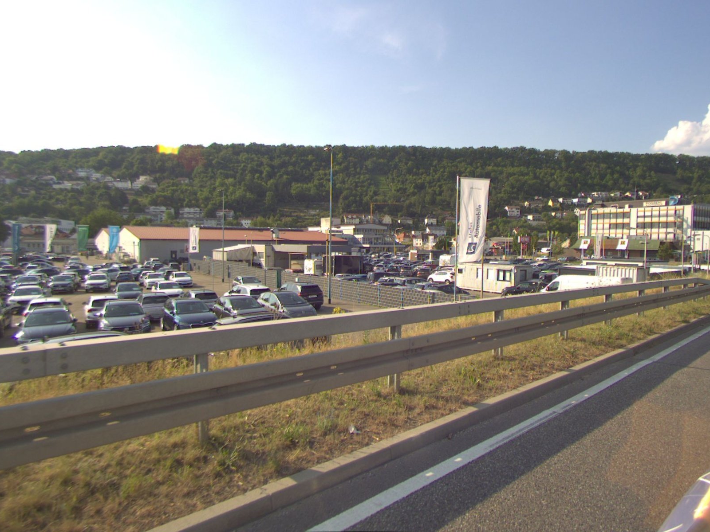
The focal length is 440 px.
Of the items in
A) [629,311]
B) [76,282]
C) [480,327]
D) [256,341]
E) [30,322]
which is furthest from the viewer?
[76,282]

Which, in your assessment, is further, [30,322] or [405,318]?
[405,318]

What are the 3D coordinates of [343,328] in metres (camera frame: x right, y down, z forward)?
(-0.54, 2.77, 20.29)

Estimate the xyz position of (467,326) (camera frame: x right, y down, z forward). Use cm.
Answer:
(193, 101, 755)

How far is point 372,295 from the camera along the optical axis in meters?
32.3

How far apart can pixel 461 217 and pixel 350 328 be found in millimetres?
7413

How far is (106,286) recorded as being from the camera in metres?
44.5

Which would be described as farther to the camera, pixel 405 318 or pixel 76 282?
pixel 76 282

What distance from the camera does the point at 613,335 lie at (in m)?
7.42

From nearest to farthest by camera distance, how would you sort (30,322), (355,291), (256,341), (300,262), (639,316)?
(639,316) → (256,341) → (30,322) → (355,291) → (300,262)

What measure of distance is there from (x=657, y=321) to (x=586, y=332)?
2697 millimetres

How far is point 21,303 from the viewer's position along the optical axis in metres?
26.3

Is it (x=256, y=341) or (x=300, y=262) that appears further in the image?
(x=300, y=262)

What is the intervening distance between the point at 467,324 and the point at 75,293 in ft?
134

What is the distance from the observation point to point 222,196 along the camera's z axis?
49.8 meters

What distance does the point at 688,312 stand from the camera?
986 centimetres

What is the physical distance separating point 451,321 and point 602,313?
7.96 feet

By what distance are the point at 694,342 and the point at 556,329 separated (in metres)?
3.42

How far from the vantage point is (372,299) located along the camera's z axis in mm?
32296

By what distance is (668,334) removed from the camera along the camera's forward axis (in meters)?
7.87

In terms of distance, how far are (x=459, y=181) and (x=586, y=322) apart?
15062 millimetres

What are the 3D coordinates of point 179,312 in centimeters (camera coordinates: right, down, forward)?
(-748, 191, 1885)

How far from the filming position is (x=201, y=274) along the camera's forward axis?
65.0 meters
